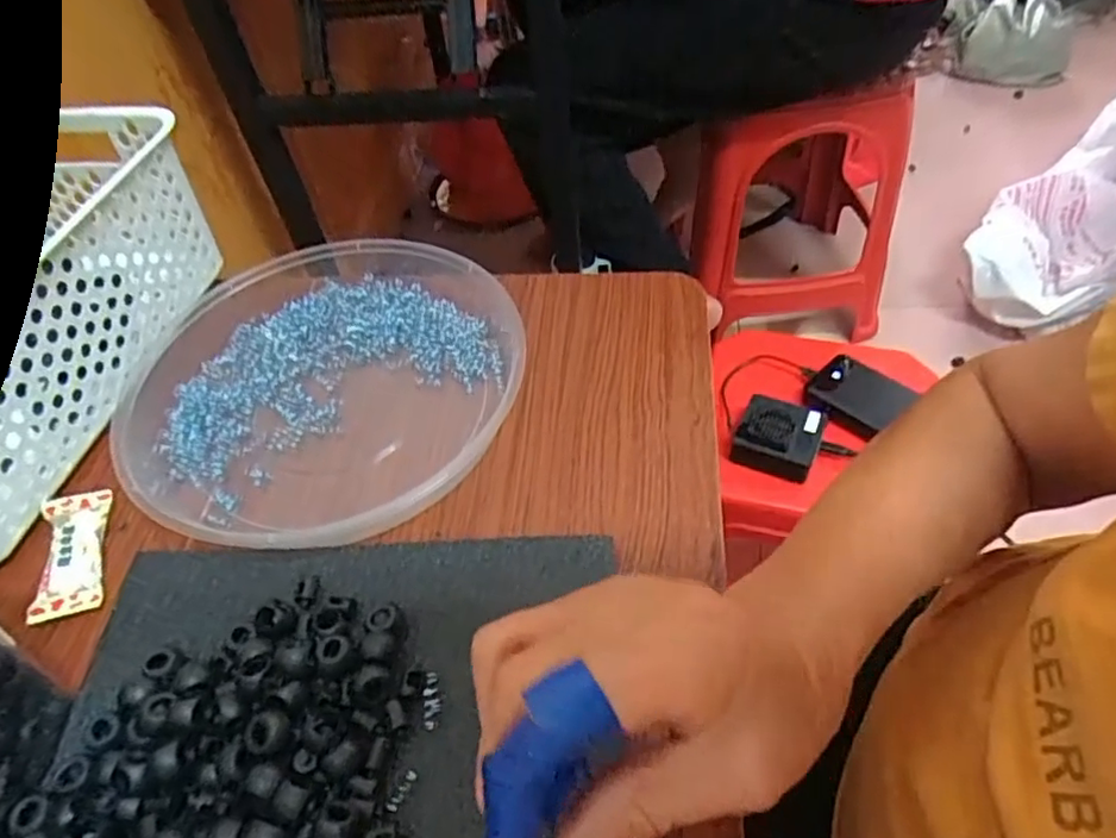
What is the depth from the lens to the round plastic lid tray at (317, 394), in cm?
42.3
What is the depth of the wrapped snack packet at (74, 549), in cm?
37.3
